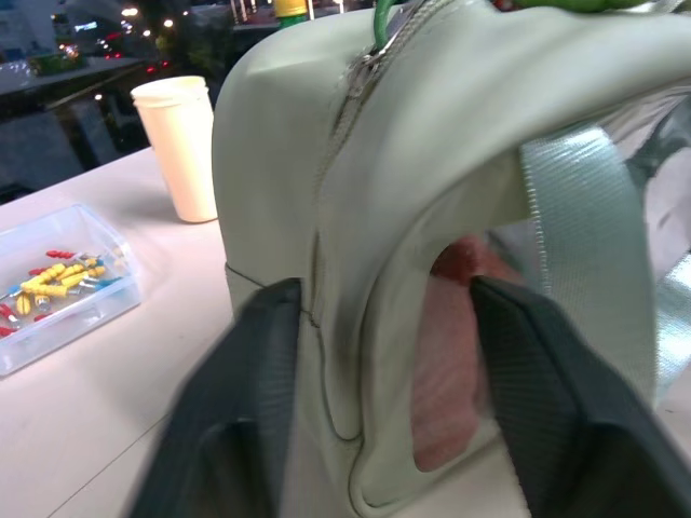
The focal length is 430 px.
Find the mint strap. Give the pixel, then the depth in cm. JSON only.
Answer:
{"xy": [583, 239], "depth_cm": 9.2}

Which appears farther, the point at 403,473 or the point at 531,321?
the point at 403,473

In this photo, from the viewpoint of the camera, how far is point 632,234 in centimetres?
9.3

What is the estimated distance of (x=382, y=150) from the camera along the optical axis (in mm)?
92

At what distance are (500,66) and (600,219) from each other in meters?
0.041

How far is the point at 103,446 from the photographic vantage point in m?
0.222

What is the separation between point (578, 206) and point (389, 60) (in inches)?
2.20

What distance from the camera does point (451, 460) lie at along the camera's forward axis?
0.162 metres

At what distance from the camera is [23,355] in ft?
0.917

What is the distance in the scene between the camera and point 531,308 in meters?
0.082

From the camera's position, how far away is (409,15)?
0.109m

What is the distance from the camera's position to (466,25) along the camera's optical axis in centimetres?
10.4

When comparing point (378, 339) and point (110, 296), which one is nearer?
point (378, 339)

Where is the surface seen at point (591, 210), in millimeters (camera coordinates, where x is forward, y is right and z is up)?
(91, 53, 11)

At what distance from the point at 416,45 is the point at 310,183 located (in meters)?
0.044

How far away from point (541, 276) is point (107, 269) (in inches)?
13.80

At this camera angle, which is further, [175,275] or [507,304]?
[175,275]

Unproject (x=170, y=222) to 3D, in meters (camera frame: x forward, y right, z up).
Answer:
(0.425, -0.175, 0.038)
